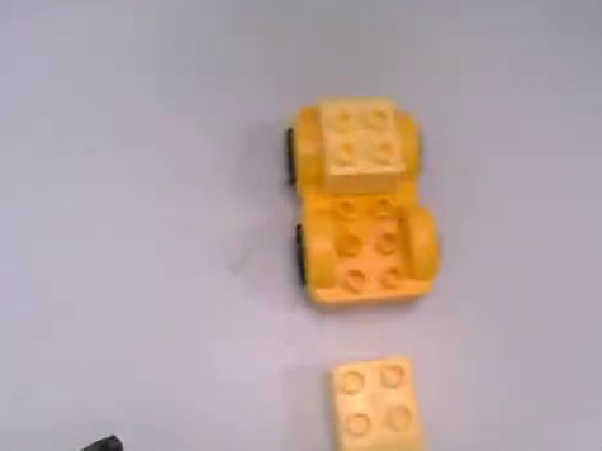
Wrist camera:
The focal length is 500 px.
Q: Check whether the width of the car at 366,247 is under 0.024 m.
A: Nope.
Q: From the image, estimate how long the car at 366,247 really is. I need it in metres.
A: That's around 0.088 m.
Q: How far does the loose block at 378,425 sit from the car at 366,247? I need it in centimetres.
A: Around 7.3 cm, point to point.
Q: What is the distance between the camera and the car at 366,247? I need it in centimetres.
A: Somewhere near 21.2 cm.
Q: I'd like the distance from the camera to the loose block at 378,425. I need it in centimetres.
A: About 19.2 cm.
